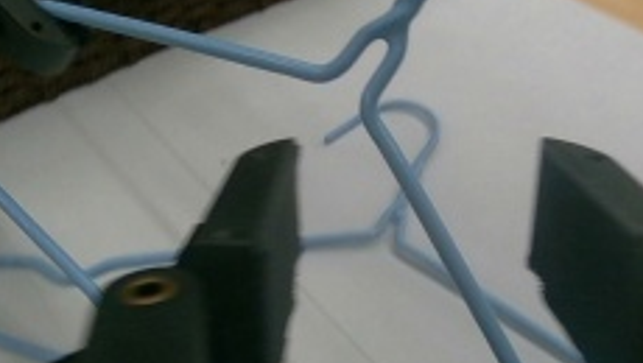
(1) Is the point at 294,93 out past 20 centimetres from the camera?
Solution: yes
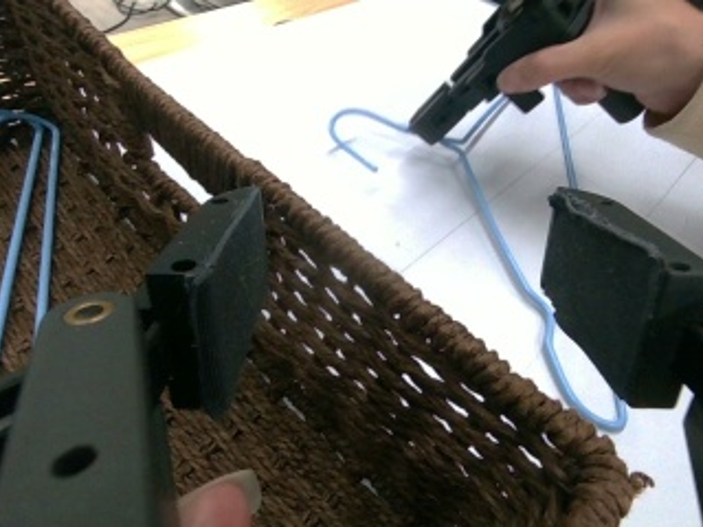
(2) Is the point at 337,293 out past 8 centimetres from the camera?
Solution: yes
